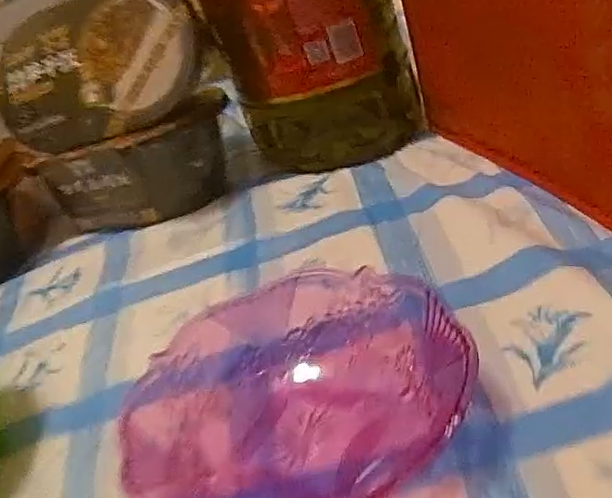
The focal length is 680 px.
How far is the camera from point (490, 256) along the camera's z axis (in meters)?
0.429

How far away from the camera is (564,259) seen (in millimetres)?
401

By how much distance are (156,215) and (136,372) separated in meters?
0.192

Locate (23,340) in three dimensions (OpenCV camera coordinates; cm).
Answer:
(-22.7, 6.4, 52.5)

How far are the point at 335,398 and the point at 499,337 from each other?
3.79 inches

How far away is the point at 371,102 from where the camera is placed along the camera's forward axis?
1.880ft

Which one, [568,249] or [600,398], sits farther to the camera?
[568,249]

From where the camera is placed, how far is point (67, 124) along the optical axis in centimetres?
58.2

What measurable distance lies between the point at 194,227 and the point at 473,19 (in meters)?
0.277

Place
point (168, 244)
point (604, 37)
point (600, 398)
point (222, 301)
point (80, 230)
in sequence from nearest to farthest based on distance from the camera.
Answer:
point (600, 398), point (604, 37), point (222, 301), point (168, 244), point (80, 230)

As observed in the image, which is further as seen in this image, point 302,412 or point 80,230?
point 80,230

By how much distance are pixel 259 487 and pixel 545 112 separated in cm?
29.6

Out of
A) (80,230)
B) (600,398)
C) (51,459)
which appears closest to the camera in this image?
(600,398)

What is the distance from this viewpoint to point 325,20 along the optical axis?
53.2 cm

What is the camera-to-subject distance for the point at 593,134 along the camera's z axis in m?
0.396

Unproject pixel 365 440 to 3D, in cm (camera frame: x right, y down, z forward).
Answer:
(3.0, 9.5, 33.6)

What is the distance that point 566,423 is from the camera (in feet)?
1.006

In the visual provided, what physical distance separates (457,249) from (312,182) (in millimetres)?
176

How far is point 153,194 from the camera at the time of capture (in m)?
0.589

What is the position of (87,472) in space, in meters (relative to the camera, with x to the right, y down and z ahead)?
(-0.130, 0.125, 0.378)

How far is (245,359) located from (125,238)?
0.255 m

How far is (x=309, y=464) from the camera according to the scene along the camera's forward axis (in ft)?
1.098

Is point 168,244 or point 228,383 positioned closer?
point 228,383
